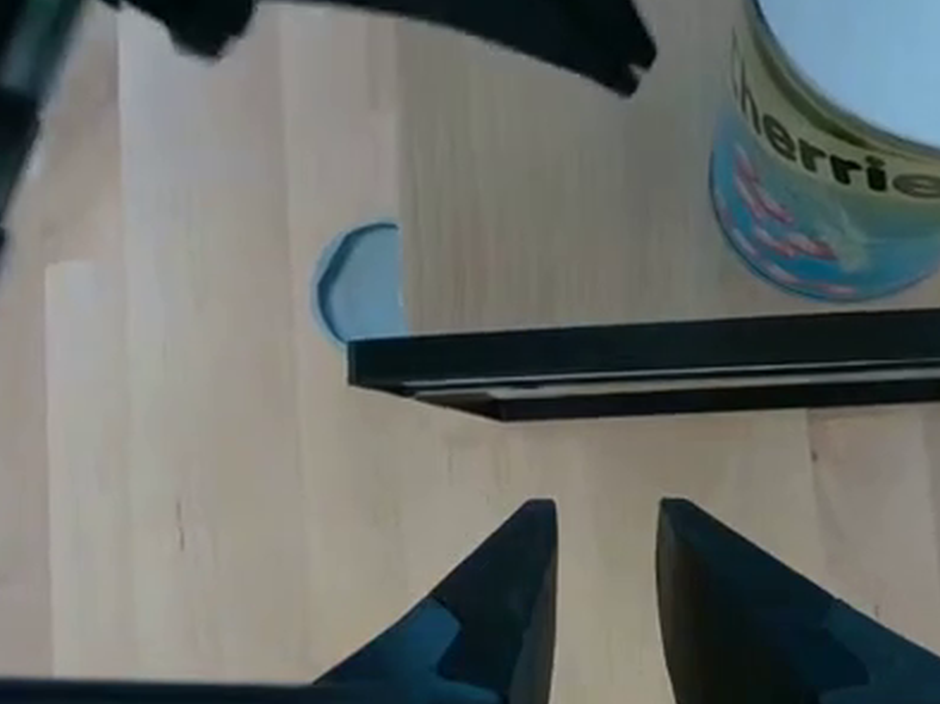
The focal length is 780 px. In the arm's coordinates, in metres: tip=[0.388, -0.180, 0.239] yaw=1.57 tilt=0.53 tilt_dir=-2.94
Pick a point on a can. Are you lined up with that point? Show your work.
Can: at (795, 211)
Going straight down, the gripper lands at: (620, 531)
Gap right in the image ~ 0.038 m
Gap up in the image ~ 0.061 m
Image right, in the arm's axes = (cos(yaw), sin(yaw)) = (cos(1.57), sin(1.57)) = (0.001, 1.000)
Image up, in the arm's axes = (-sin(yaw), cos(yaw)) = (-1.000, 0.001)
Move = gap right * image right + gap up * image up = 0.038 * (0.001, 1.000) + 0.061 * (-1.000, 0.001) = (-0.061, 0.038) m
New position = tip + move = (0.388, -0.180) + (-0.061, 0.038) = (0.327, -0.142) m
Length of the move = sqrt((-0.061)**2 + 0.038**2) = 0.072 m
Lined up (within 0.02 m)? 0.072 >= 0.02, so no
